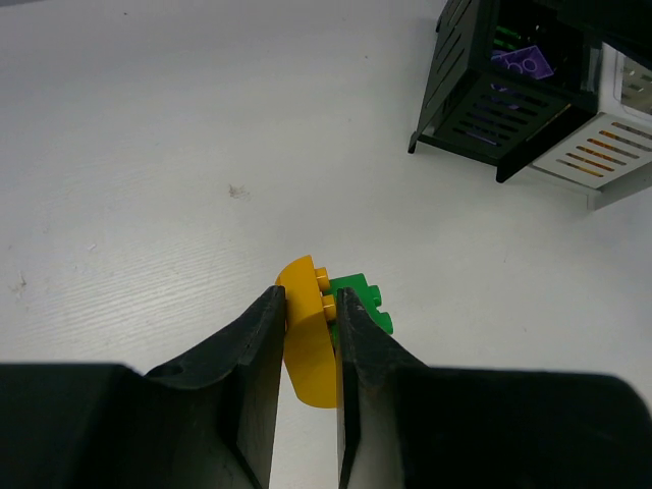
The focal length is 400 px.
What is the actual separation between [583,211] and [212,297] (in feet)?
1.290

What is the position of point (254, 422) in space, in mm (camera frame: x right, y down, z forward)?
(-14, 35, 80)

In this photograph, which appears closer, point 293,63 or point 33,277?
point 33,277

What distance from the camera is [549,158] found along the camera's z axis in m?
0.382

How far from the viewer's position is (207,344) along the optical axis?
0.091 metres

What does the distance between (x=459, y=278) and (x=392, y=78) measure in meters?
0.228

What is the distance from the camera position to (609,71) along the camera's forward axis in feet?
1.013

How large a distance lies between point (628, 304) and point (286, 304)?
0.418m

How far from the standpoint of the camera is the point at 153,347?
0.328m

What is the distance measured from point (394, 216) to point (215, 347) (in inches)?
12.68

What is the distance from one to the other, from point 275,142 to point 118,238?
0.560ft

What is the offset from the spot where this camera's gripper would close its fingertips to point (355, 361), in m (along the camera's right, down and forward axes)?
(0.012, 0.005, -0.069)

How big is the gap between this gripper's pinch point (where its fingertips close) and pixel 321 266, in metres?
0.218

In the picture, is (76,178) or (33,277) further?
(76,178)

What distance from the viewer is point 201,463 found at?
5.8 cm

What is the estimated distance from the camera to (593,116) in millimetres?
300

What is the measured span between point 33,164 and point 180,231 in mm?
146

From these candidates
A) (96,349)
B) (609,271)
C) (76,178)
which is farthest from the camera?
(609,271)

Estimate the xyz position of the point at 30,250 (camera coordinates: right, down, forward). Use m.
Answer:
(-0.248, -0.001, 0.334)

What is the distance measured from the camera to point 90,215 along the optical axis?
13.74 inches

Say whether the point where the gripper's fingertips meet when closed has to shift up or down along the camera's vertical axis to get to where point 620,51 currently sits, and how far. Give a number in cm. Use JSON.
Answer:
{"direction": "up", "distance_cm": 12.8}

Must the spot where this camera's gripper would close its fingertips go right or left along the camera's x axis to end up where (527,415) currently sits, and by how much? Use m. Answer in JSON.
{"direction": "right", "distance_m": 0.022}

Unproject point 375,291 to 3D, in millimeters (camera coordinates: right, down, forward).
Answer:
(22, 17, 162)

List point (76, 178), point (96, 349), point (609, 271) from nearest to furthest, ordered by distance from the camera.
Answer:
point (96, 349), point (76, 178), point (609, 271)

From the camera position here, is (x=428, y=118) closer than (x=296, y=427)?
No

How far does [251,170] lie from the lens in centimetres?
38.2

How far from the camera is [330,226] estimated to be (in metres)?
0.379
